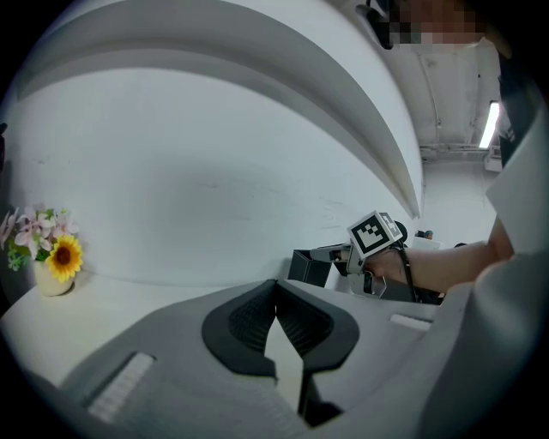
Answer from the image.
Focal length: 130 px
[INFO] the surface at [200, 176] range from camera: 27 centimeters
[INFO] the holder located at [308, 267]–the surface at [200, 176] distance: 35 centimeters
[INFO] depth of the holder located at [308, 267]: 32 centimeters
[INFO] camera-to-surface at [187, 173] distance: 26 centimeters
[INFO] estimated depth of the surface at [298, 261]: 36 centimeters
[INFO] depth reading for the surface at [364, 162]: 61 centimeters
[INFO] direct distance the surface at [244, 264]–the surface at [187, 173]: 28 centimeters
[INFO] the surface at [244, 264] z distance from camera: 36 centimeters
